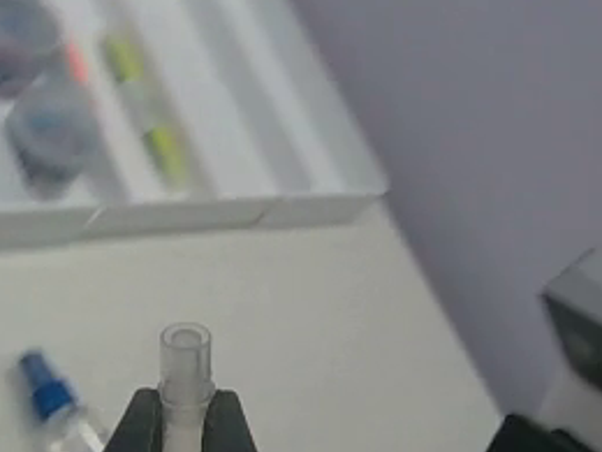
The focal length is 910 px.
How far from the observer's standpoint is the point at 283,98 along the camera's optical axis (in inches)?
32.95

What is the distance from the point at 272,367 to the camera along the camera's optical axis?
640 mm

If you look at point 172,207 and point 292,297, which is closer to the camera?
point 172,207

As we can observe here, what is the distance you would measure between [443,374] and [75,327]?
33.6 centimetres

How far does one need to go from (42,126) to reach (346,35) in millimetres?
437

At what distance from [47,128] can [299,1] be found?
46.3 centimetres

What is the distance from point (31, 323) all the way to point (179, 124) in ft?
0.716

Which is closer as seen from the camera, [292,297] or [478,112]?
[292,297]

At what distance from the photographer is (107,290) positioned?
0.588 m

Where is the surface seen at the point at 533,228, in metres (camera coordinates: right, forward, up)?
(0.201, 0.807, -0.004)

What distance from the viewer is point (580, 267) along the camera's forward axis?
0.271m

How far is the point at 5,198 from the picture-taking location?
1.823 feet

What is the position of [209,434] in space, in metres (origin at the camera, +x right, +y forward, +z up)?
(-0.013, 0.122, -0.029)

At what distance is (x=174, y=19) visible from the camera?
0.803 metres

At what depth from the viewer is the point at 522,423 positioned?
0.282 meters

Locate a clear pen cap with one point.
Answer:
(184, 362)

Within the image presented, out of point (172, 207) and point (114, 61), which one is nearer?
point (172, 207)

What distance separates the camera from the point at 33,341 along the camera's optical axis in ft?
1.737
